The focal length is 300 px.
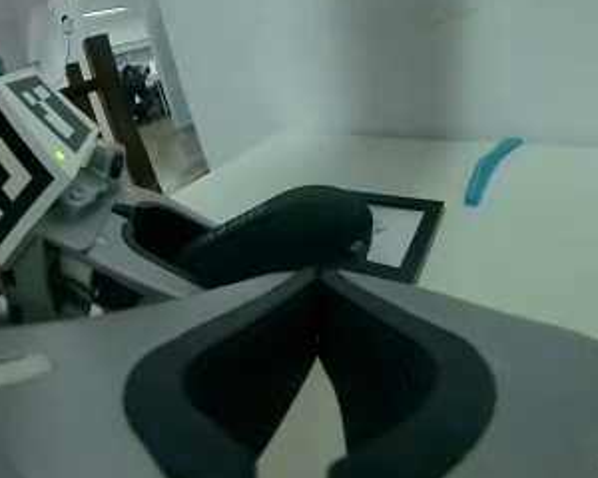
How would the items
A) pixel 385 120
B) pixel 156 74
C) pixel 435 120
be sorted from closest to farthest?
pixel 435 120 < pixel 385 120 < pixel 156 74

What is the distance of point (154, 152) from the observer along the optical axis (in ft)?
10.824

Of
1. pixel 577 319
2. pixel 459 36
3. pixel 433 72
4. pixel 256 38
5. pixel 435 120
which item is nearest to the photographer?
pixel 577 319

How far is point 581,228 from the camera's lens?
0.211m

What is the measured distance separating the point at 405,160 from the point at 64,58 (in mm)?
4388

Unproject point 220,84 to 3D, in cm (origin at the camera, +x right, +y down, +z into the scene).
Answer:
(-19.9, -36.0, 64.9)

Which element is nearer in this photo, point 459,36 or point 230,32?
point 459,36

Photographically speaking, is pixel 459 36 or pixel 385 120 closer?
pixel 459 36

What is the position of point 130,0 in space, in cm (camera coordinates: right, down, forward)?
(-233.4, -288.8, 283.5)

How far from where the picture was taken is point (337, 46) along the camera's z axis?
1.326 feet

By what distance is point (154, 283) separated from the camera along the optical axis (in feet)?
0.496

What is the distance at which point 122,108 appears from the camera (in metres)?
1.531

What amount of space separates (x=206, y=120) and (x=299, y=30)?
1.443ft

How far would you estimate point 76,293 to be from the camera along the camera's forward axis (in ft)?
0.524

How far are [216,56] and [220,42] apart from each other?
0.138 feet

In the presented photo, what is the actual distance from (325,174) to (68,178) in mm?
335

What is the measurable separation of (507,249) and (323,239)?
0.554ft

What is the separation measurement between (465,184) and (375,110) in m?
0.206

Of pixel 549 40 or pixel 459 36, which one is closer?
pixel 549 40

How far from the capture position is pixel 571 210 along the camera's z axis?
0.746ft

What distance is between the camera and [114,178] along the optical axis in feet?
0.584

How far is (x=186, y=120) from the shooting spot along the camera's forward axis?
13.135ft

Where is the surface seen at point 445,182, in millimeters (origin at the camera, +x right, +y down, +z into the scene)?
(169, -58, 323)
